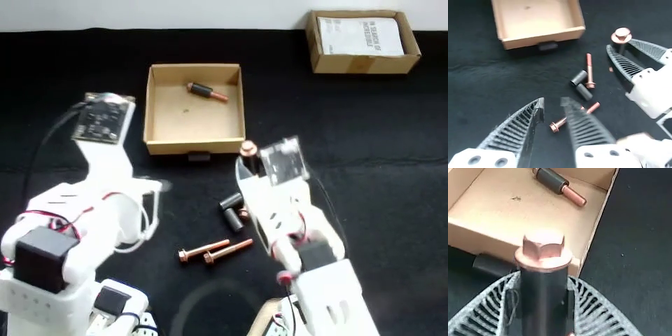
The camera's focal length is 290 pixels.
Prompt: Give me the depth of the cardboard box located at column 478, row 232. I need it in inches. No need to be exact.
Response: 10 inches.

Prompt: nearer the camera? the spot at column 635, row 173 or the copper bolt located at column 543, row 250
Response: The copper bolt located at column 543, row 250.

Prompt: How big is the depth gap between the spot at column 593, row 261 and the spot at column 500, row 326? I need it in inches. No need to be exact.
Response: 8 inches.

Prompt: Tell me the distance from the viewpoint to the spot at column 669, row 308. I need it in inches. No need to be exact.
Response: 11 inches.

